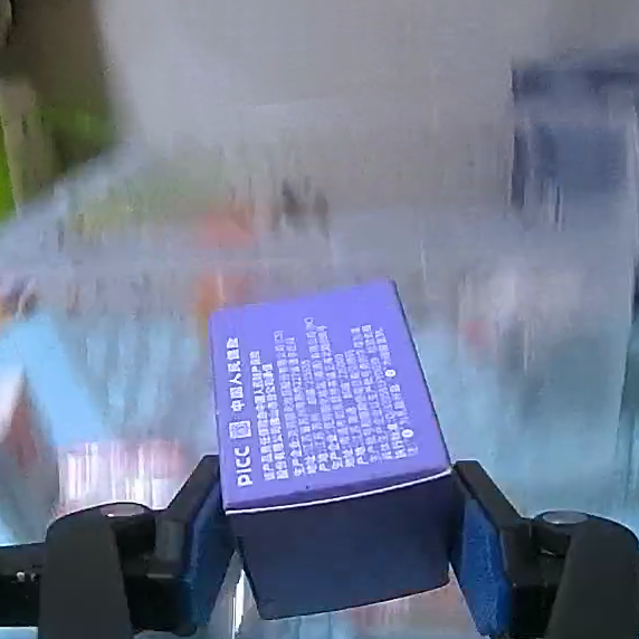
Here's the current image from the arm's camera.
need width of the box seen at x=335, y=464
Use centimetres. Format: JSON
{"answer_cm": 3.4}
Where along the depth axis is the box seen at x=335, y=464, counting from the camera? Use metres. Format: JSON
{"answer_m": 0.122}
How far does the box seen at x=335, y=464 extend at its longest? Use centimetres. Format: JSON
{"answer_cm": 5.5}
